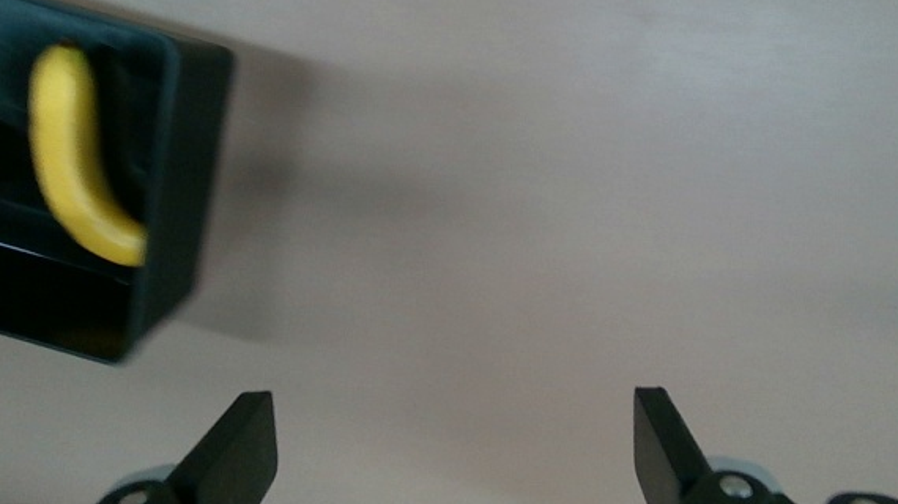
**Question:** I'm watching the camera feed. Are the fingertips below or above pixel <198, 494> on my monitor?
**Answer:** above

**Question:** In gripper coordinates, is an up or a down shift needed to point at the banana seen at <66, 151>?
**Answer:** up

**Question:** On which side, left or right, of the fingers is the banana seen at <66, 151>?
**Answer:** left

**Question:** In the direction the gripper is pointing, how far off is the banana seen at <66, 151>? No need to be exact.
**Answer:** 31 cm

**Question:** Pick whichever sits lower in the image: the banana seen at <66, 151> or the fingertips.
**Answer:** the fingertips

